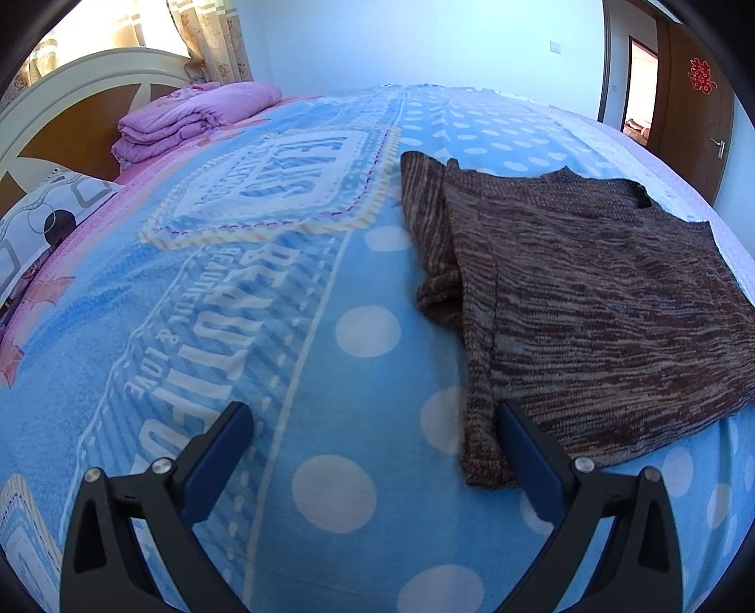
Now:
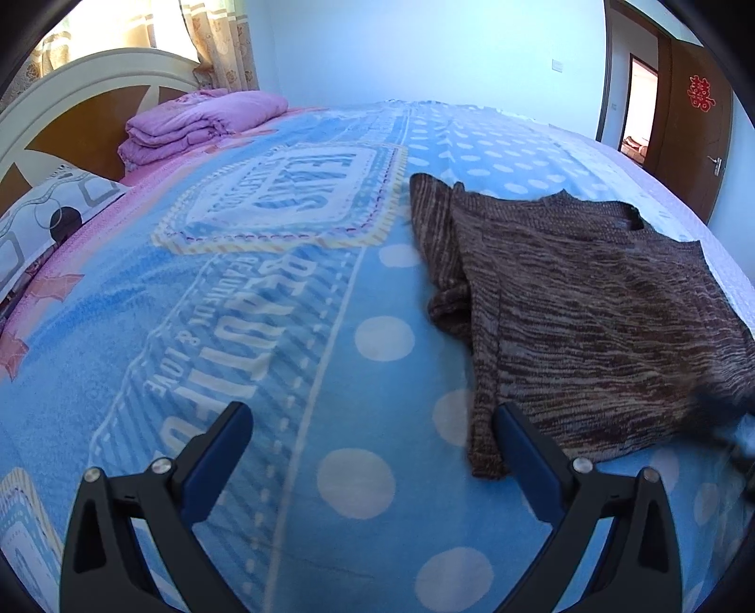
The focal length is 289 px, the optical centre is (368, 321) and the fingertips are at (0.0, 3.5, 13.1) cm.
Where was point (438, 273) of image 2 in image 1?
[428, 257]
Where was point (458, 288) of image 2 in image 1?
[449, 274]
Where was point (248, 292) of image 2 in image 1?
[228, 285]
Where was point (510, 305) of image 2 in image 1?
[507, 293]
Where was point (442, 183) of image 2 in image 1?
[435, 161]
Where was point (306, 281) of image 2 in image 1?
[287, 270]
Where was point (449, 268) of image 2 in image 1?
[440, 251]
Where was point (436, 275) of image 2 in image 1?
[425, 259]
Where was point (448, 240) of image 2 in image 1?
[441, 220]
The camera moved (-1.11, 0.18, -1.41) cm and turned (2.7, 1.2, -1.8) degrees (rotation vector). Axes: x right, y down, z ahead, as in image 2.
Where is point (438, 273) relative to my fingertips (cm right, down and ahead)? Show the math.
In image 1: (428, 257)
Lens distortion: small
Without the rotation = (428, 257) rotated by (-2.7, -1.2, 1.8) degrees = (423, 273)
Disparity in x = 423 - 438 = -15 px
Pixels from centre = 423 - 368 = 55 px
Depth = (focal length * move right - pixels from centre * move ahead) / disparity = (289 * (-1.11) - 55 * (-1.41)) / (-15) = (-320.79 - (-77.55)) / (-15) = -243.24 / (-15) = 16.2 cm
Right of the camera: about 4.1 cm
Down from the camera: about -2.8 cm
From the fingertips = (right, down, depth) - fingertips = (4.1, -2.8, 16.2) - (0.0, 3.5, 13.1) = (4.1, -6.3, 3.1) cm
If I closed now, would that point be between the fingertips? no
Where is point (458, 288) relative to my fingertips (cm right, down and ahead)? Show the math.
In image 1: (449, 274)
Lens distortion: small
Without the rotation = (449, 274) rotated by (-2.7, -1.2, 1.8) degrees = (443, 291)
Disparity in x = 443 - 458 = -15 px
Pixels from centre = 443 - 368 = 75 px
Depth = (focal length * move right - pixels from centre * move ahead) / disparity = (289 * (-1.11) - 75 * (-1.41)) / (-15) = (-320.79 - (-105.75)) / (-15) = -215.04 / (-15) = 14.3 cm
Right of the camera: about 4.7 cm
Down from the camera: about -1.7 cm
From the fingertips = (right, down, depth) - fingertips = (4.7, -1.7, 14.3) - (0.0, 3.5, 13.1) = (4.7, -5.2, 1.2) cm
If I closed now, would that point be between the fingertips? no
